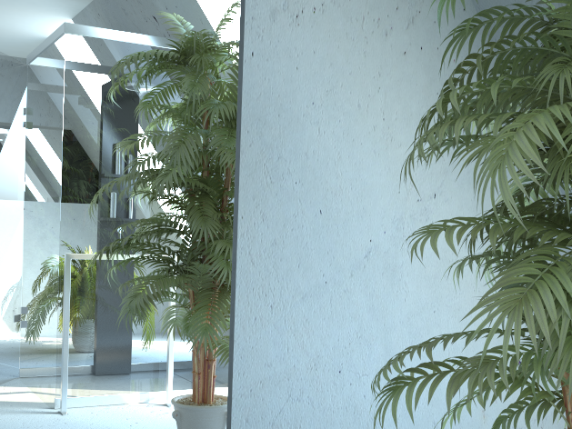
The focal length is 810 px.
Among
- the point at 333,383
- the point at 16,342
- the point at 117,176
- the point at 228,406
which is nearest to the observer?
the point at 16,342

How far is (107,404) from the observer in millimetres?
2235

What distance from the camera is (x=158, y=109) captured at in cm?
232

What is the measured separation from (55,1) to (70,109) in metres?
0.29

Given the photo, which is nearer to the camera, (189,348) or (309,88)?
(189,348)

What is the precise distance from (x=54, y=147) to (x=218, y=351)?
2.50 ft

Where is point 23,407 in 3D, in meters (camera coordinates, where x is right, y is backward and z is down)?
(-0.70, -2.12, 0.52)

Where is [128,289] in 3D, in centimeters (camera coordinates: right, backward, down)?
(-45, -227, 21)

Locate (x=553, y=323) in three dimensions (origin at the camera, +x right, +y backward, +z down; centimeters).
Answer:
(43, -131, 18)

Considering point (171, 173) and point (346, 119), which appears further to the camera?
point (346, 119)

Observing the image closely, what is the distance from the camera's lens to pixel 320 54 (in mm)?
2559

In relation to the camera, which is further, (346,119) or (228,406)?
(346,119)

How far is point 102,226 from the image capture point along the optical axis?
223cm

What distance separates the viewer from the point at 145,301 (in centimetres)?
229

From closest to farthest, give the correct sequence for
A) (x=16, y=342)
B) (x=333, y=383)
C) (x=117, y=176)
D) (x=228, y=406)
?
(x=16, y=342) → (x=117, y=176) → (x=228, y=406) → (x=333, y=383)

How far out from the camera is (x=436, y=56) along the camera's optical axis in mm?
2781

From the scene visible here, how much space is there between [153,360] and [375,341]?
765 millimetres

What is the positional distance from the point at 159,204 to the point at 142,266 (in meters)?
0.19

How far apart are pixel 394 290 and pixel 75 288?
1064 millimetres

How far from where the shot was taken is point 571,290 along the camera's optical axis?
4.41 ft

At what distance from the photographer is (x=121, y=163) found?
2.26 metres

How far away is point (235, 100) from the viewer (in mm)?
2433

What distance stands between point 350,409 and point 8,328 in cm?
112
